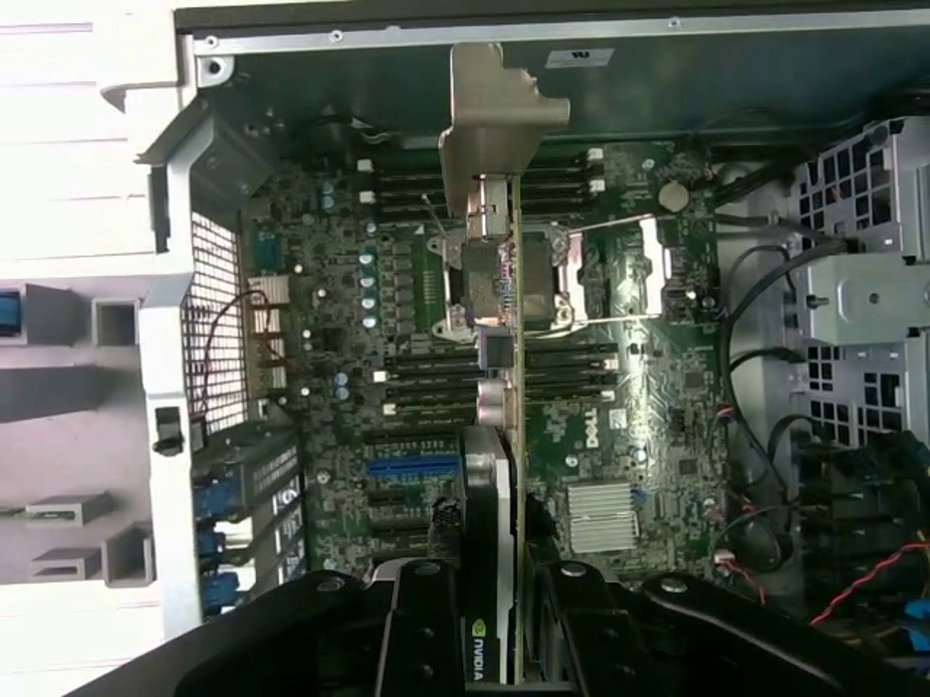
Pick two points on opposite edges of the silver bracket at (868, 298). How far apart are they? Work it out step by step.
Actual size: about 4.8 cm
Endpoints: (868, 254), (868, 343)
Size in the image = 343 - 254 = 89 px
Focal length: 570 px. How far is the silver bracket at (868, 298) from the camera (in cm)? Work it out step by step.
Distance = focal length * actual size / size in the image = 570 * 4.8 / 89 = 30.7 cm
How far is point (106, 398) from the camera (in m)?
0.389
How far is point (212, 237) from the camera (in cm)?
30.3
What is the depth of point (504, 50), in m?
0.244
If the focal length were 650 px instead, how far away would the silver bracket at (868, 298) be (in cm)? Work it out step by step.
Distance = focal length * actual size / size in the image = 650 * 4.8 / 89 = 35.1 cm
